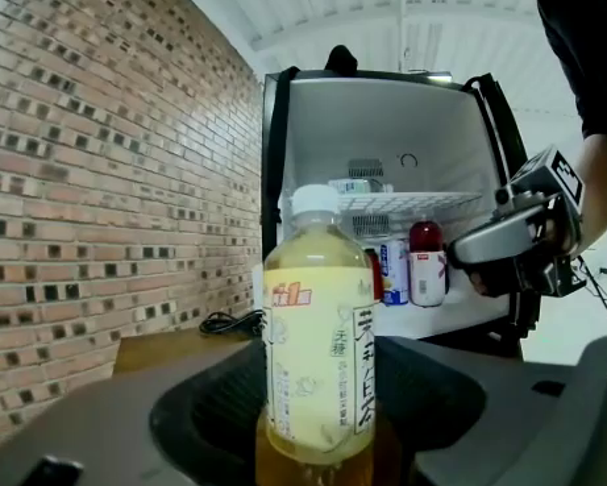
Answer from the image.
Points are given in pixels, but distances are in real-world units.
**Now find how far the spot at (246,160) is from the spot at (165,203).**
77 cm

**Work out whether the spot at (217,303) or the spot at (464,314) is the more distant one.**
The spot at (217,303)

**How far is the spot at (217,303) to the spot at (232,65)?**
170 cm

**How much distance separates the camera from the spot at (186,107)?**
86 cm

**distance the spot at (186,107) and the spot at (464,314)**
138 cm

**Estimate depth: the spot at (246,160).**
139 cm

